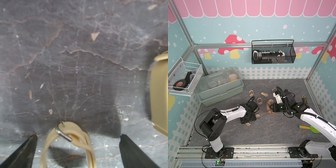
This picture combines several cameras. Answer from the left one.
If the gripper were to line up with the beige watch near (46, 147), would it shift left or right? Left.
